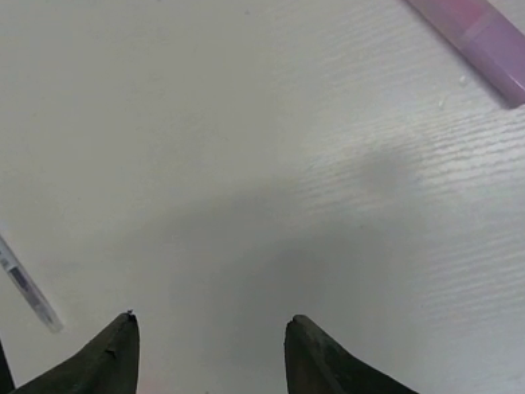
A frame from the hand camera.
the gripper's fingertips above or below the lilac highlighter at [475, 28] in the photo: below
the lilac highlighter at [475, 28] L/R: right
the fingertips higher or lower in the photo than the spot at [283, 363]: higher
